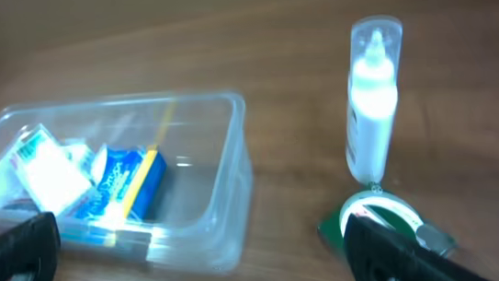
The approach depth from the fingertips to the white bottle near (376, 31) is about 12 centimetres.
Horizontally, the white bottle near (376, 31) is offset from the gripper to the right.
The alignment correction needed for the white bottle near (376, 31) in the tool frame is 10 centimetres right and 4 centimetres up.
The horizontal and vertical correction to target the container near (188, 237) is 1 centimetre left and 7 centimetres down.
